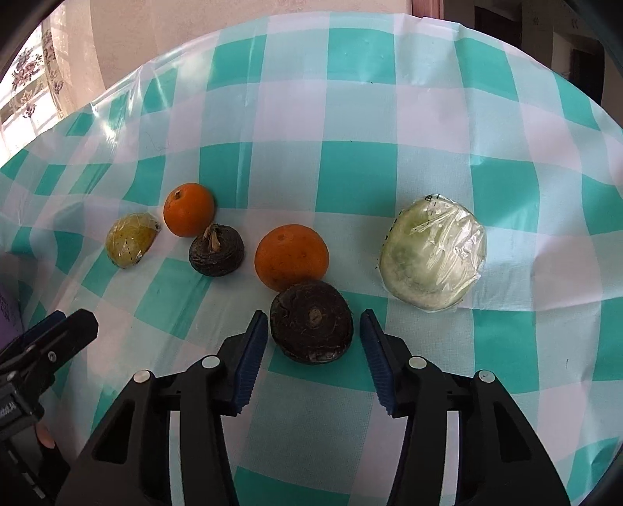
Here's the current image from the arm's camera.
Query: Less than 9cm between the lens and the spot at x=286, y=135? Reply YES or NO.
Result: NO.
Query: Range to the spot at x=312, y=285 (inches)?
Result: 4.7in.
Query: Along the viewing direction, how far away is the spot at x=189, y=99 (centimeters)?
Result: 17.9cm.
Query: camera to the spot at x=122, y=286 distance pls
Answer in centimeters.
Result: 15.7cm.
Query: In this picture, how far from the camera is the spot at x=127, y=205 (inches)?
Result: 8.1in.
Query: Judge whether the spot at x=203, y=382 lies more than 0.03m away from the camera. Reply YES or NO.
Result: YES.
